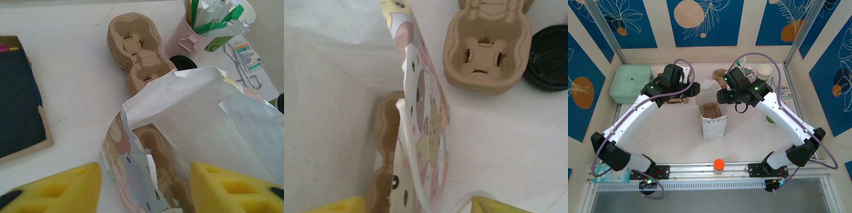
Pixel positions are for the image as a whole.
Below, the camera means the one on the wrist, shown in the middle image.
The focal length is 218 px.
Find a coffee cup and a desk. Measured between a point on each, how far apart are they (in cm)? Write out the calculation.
Coffee cup: at (560, 57), depth ≈ 30.7 cm
Desk: at (527, 141), depth ≈ 32.7 cm
Difference in the image plane ≈ 12.7 cm
Depth difference = 32.7 - 30.7 = 2.0 cm
Straight-line distance = √(difference in the image plane² + depth difference²) = √(12.7² + 2.0²) = 12.9 cm
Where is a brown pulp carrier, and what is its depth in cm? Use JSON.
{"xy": [487, 44], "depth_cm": 31.3}
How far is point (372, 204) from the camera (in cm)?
32.5
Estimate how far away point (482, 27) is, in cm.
29.6
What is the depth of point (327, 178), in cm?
24.6
